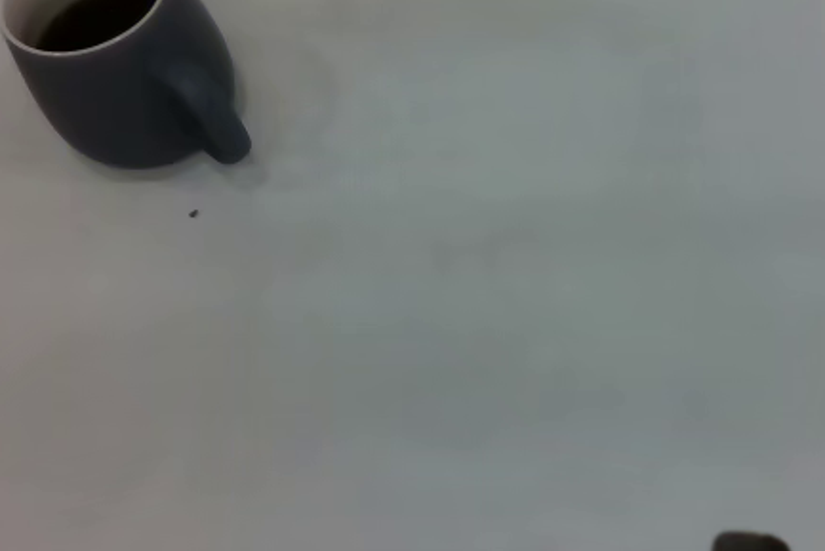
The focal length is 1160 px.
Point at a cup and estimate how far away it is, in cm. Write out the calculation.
Location: (119, 58)
Edges: (41, 112), (210, 15)
Apparent size = √((210 - 41)² + (112 - 15)²) = 195 px
True size ≈ 9.4 cm
Distance from the camera = focal length × true size / apparent size = 1160 × 9.4 / 195 = 55.9 cm
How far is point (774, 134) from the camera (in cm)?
58.7
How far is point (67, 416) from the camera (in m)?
0.54
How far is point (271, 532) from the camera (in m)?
0.50
